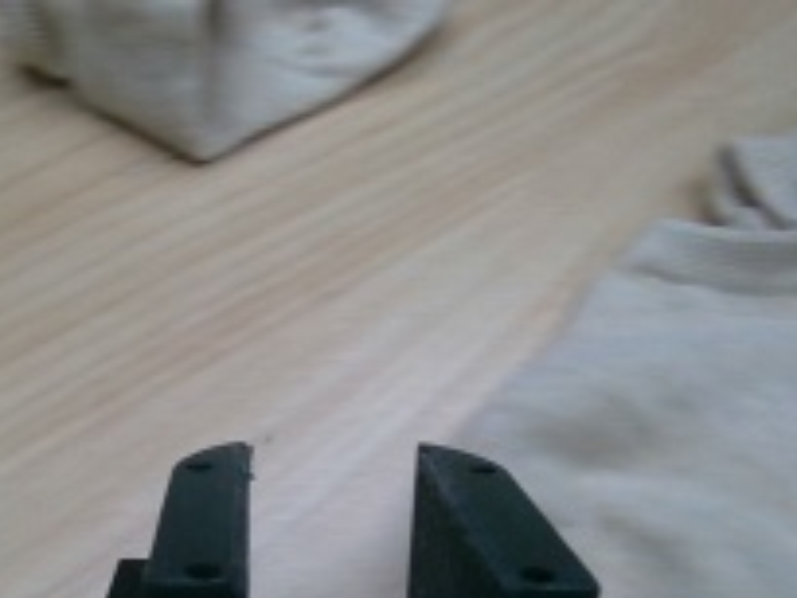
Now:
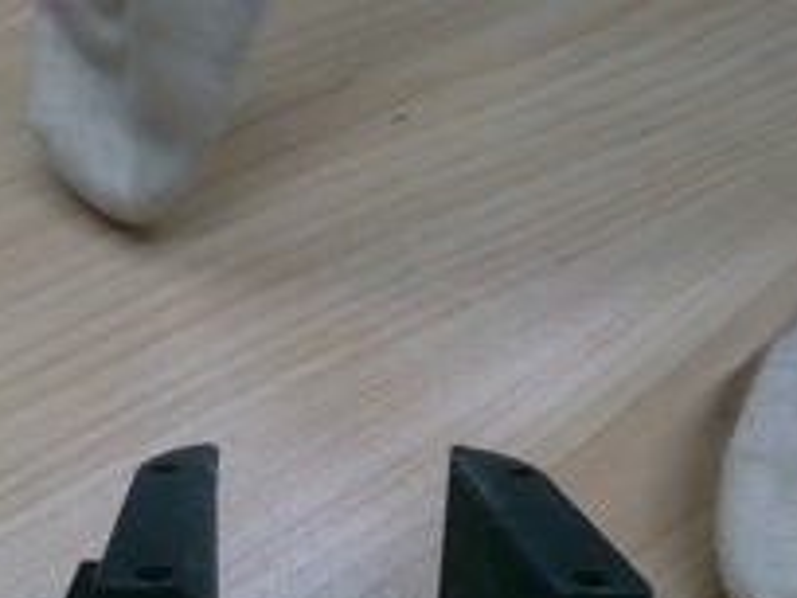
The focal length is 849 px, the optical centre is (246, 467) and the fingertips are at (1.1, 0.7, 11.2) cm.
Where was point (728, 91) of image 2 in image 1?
[511, 100]
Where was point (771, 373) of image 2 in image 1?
[486, 419]
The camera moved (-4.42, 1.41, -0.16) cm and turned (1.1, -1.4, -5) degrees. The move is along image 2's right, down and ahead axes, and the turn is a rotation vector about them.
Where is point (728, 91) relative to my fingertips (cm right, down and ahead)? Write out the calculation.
In image 1: (511, 100)
Lens distortion: small
With the camera's turn undone = (511, 100) rotated by (-1.1, 1.4, 5) degrees = (562, 142)
Shift in x = 562 - 728 = -166 px
Pixels from centre = 562 - 246 = 316 px
Depth = (focal length * move right - pixels from centre * move ahead) / shift = (849 * (-4.42) - 316 * (-0.16)) / (-166) = (-3752.58 - (-50.56)) / (-166) = -3702.02 / (-166) = 22.3 cm
Right of the camera: about 12.8 cm
Down from the camera: about -10.0 cm
Offset = (right, down, depth) - fingertips = (12.8, -10.0, 22.3) - (1.1, 0.7, 11.2) = (11.7, -10.7, 11.1) cm
Between the fingers? no
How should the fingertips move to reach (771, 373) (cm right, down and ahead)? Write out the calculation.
In image 1: (486, 419)
Lens distortion: small
With the camera's turn undone = (486, 419) rotated by (-1.1, 1.4, 5) degrees = (511, 457)
Shift in x = 511 - 771 = -260 px
Pixels from centre = 511 - 246 = 265 px
Depth = (focal length * move right - pixels from centre * move ahead) / shift = (849 * (-4.42) - 265 * (-0.16)) / (-260) = (-3752.58 - (-42.4)) / (-260) = -3710.18 / (-260) = 14.3 cm
Right of the camera = (x - centre x) * depth / focal length = (771 - 246) * 14.3 / 849 = 8.8 cm
Down from the camera = (y - centre y) * depth / focal length = (373 - 467) * 14.3 / 849 = -1.6 cm
Offset = (right, down, depth) - fingertips = (8.8, -1.6, 14.3) - (1.1, 0.7, 11.2) = (7.7, -2.3, 3.1) cm
Between the fingers? no
